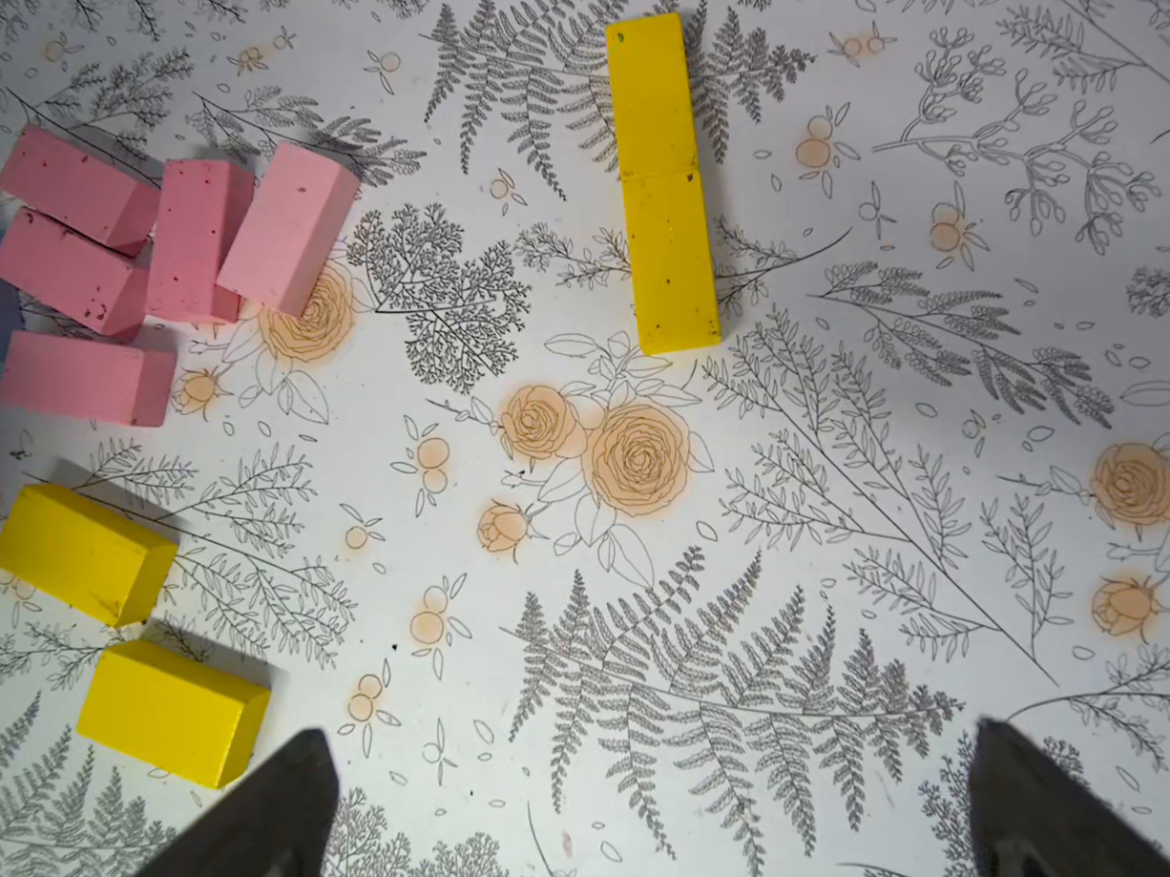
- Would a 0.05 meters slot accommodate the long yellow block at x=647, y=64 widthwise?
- yes
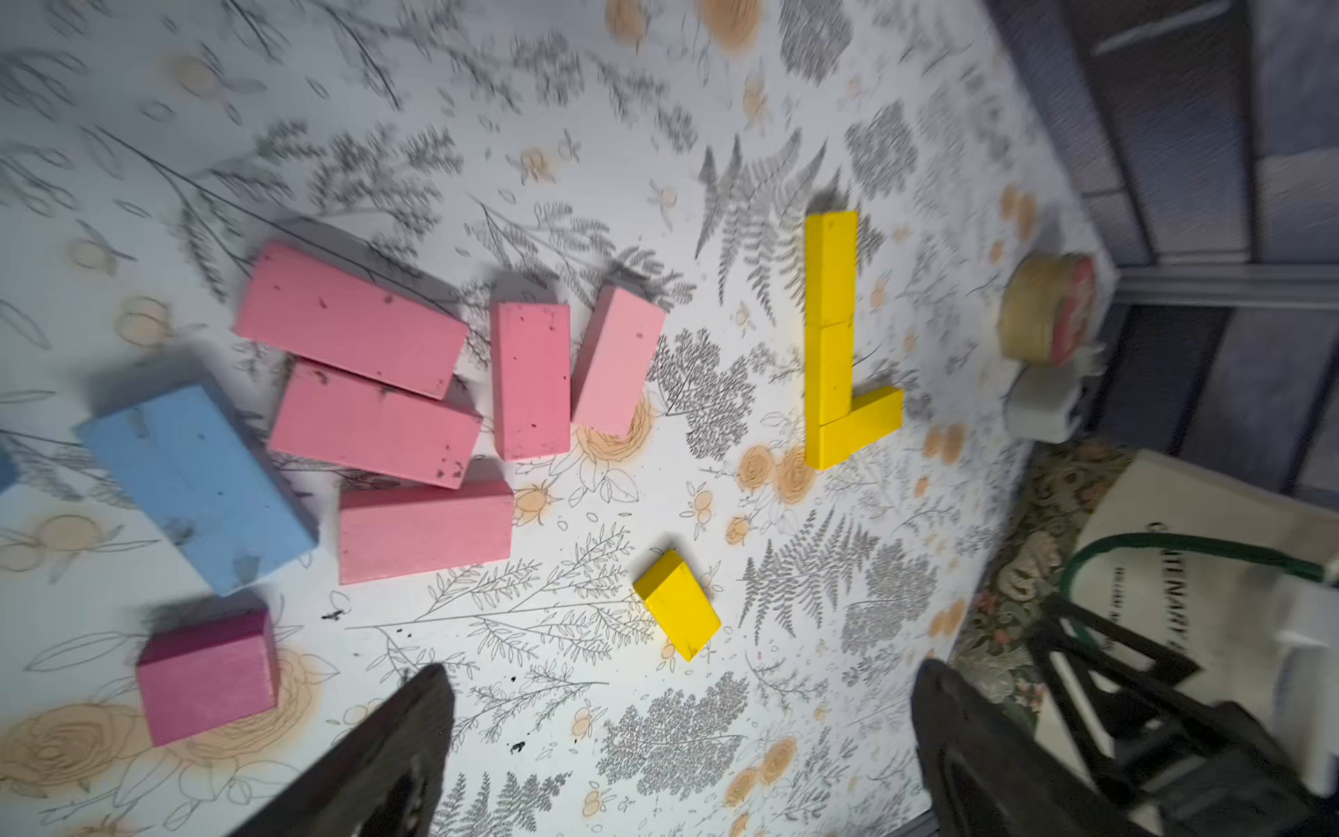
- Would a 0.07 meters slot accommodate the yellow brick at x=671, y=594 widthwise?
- yes
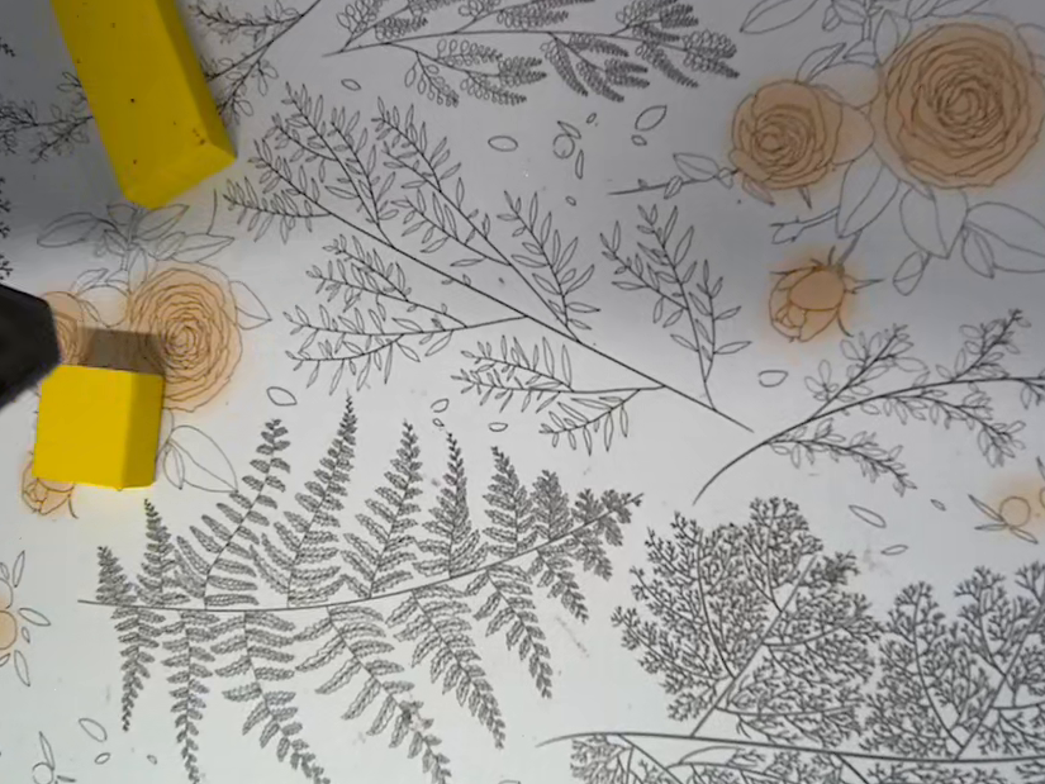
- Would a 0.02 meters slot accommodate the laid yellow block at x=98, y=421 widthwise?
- no
